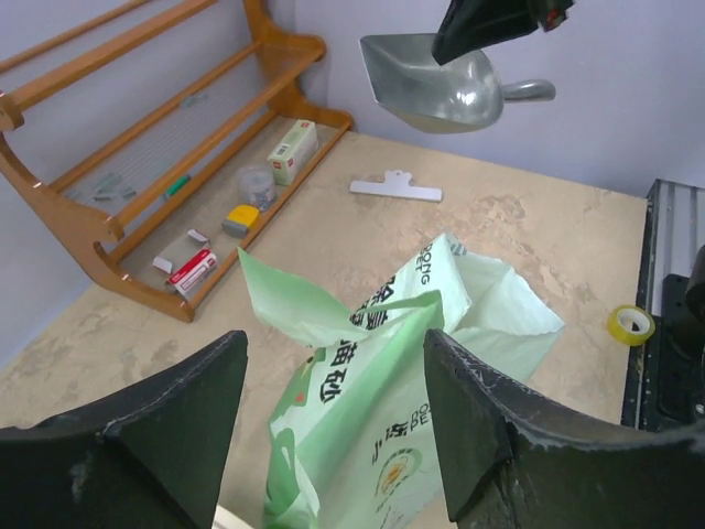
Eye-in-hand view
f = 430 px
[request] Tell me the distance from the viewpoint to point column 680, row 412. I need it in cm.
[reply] 44.3 cm.
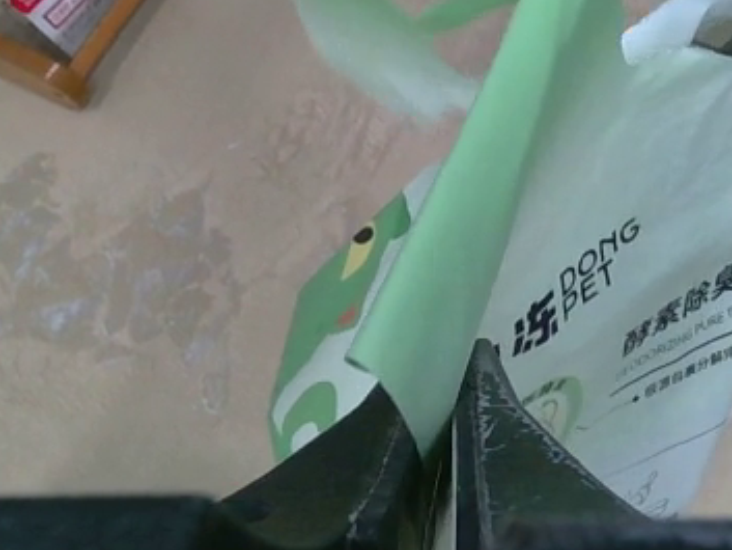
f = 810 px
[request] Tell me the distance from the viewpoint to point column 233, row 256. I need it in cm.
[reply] 42.9 cm.
